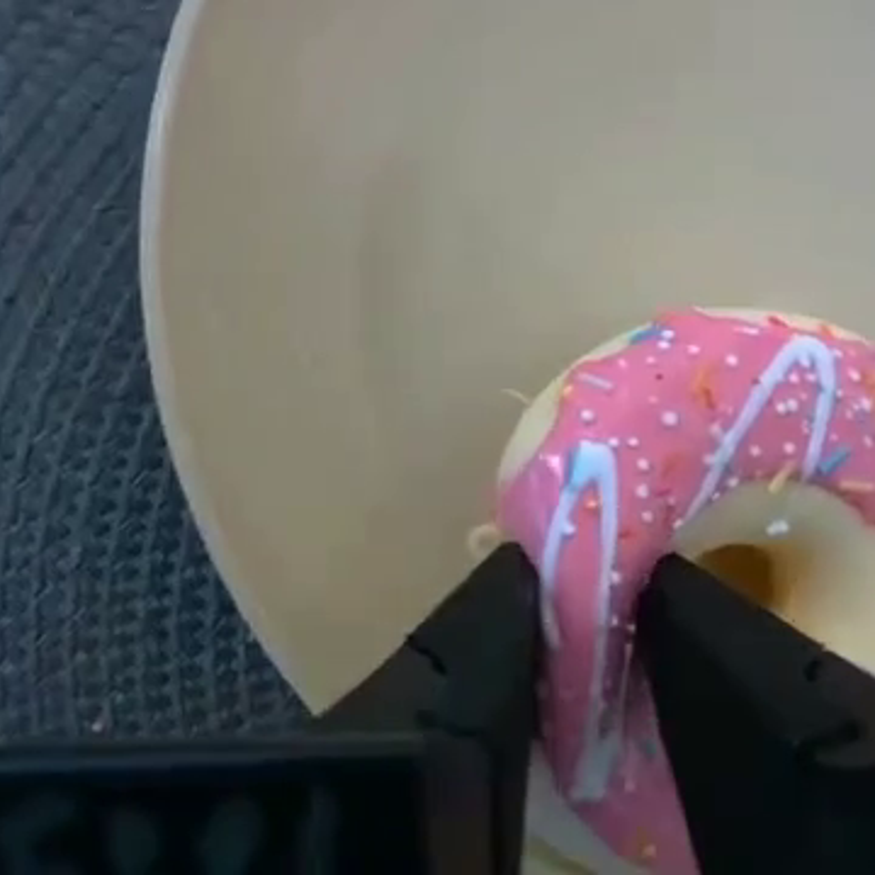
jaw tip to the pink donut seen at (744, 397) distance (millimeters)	32
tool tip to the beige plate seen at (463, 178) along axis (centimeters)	3
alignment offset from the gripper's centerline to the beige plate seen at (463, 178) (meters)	left by 0.02, up by 0.05
